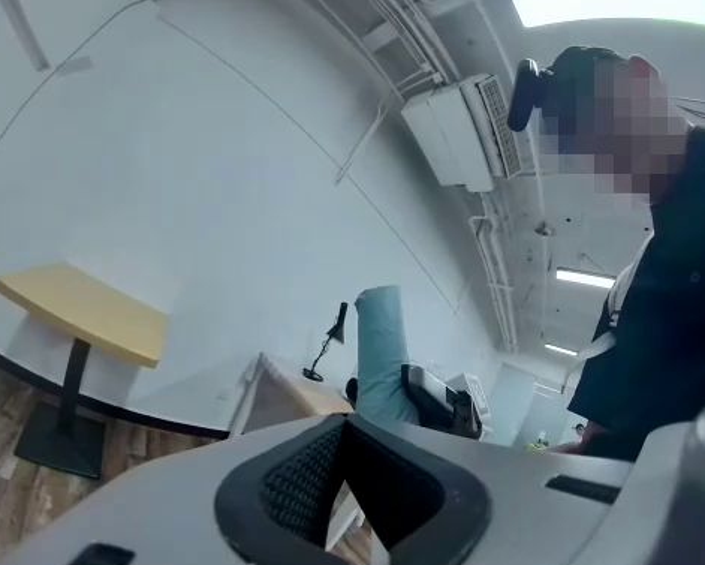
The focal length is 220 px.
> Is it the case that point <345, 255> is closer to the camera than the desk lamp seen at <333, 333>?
no
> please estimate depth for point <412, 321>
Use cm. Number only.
243.1
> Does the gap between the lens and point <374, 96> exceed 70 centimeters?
yes
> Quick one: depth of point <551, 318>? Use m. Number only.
4.173
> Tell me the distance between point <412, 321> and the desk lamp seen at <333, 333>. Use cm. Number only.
130.6
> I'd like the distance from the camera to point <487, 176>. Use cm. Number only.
174.2
